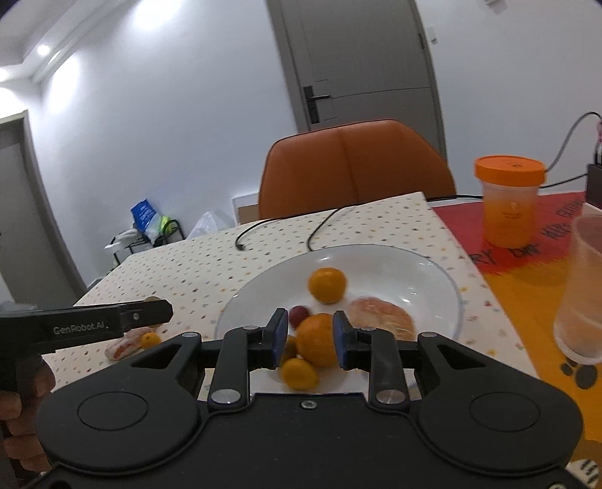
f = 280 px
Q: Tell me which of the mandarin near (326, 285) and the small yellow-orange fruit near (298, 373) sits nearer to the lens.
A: The small yellow-orange fruit, it seems.
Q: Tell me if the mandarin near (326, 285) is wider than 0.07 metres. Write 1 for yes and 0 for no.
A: 0
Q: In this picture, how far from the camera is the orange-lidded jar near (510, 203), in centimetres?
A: Approximately 27.5 centimetres.
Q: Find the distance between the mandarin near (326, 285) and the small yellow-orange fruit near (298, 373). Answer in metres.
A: Roughly 0.101 metres.
